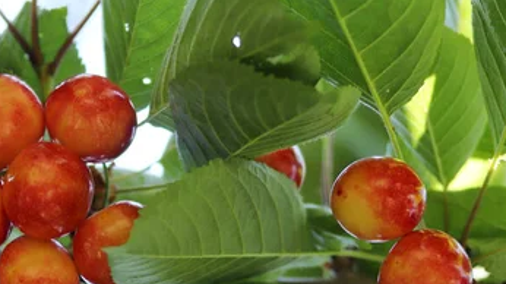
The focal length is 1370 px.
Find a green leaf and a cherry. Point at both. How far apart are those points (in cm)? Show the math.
Green leaf: at (212, 230), depth ~ 31.2 cm
Cherry: at (47, 191), depth ~ 30.6 cm
Difference in the image plane ~ 3.8 cm
Depth difference = 31.2 - 30.6 = 0.6 cm
Total distance = sqrt(difference in the image plane**2 + depth difference**2) = sqrt(3.8**2 + 0.6**2) = 3.8 cm
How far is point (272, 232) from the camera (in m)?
0.33
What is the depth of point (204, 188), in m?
0.31
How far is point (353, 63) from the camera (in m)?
0.33
